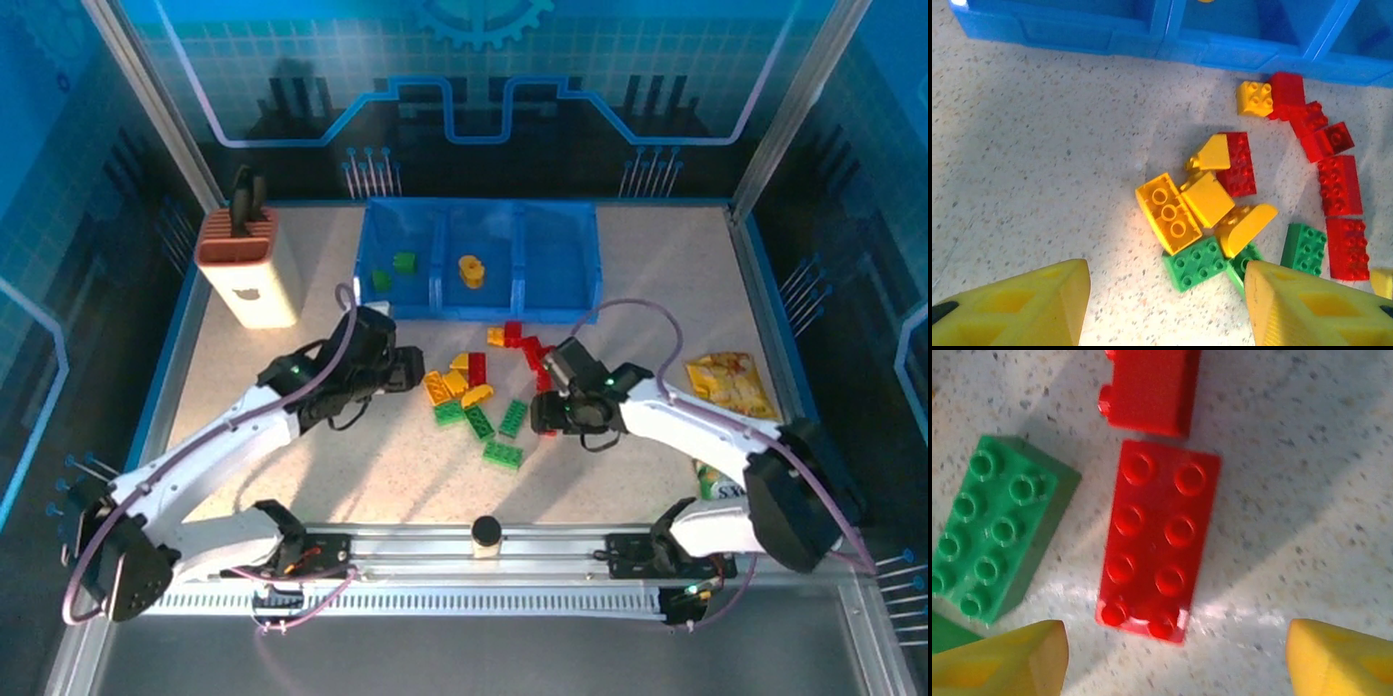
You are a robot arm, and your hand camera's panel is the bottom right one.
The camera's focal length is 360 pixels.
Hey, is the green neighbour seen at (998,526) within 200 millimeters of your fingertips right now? Yes
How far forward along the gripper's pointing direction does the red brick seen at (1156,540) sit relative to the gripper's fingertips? About 26 millimeters
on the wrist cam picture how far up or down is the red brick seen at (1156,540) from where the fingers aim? 15 millimeters up
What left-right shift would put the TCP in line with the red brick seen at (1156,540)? 6 millimeters to the left
